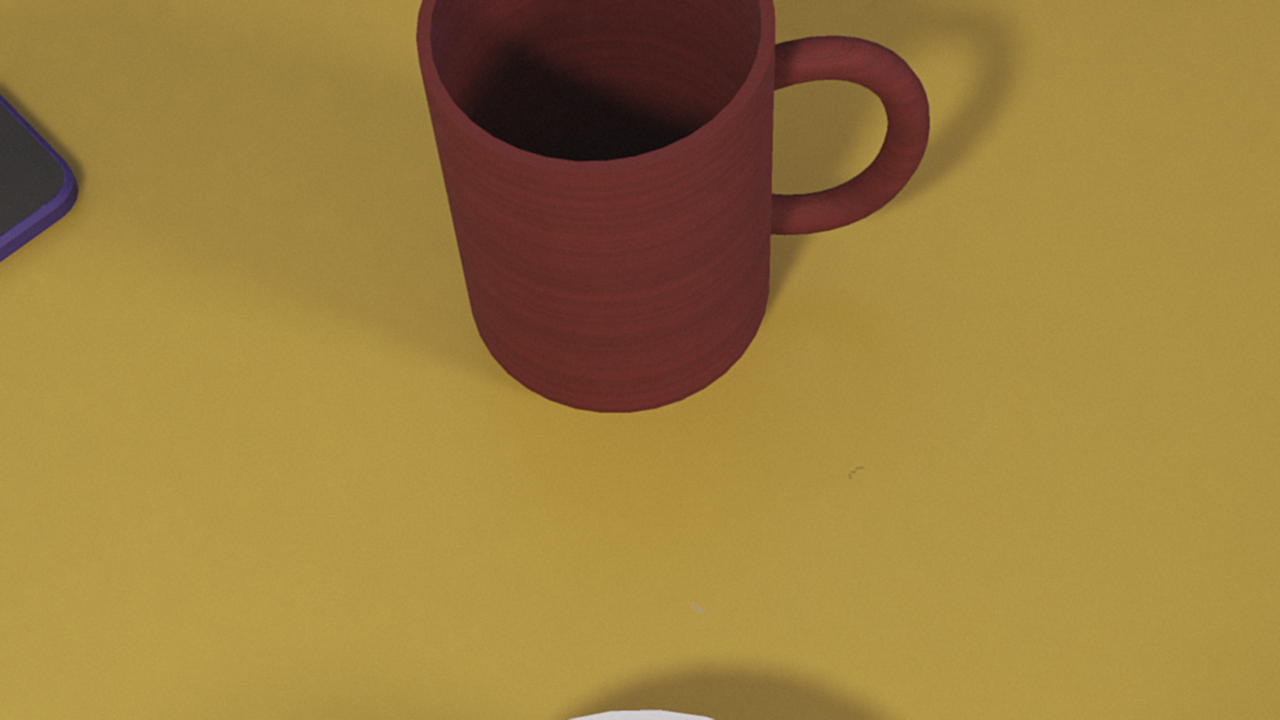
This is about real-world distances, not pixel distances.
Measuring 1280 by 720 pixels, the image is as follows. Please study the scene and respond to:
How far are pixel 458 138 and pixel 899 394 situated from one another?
140 mm

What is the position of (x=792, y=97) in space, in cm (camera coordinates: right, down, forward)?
(4.1, -7.0, 57.7)

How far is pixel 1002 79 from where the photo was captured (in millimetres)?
577

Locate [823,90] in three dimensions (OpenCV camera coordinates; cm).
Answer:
(4.9, -7.2, 57.8)

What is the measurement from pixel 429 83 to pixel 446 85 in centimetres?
3.2

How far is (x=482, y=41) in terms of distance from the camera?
49.9cm

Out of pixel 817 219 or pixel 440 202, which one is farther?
pixel 440 202

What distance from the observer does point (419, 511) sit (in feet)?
1.71

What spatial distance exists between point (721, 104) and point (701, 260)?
0.188 ft

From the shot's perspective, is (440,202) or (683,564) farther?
(440,202)

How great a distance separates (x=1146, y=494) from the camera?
0.52m

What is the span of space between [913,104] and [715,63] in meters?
0.05

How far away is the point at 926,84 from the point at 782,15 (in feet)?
0.15

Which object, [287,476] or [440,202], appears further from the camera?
[440,202]

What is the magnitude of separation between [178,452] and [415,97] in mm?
119

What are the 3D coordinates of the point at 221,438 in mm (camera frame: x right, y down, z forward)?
(-103, 19, 533)

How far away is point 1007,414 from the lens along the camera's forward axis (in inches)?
20.77

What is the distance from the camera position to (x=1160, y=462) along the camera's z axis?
52.0 centimetres

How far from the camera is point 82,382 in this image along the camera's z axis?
1.780 ft

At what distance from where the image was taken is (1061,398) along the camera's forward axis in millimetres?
529

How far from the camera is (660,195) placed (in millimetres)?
452
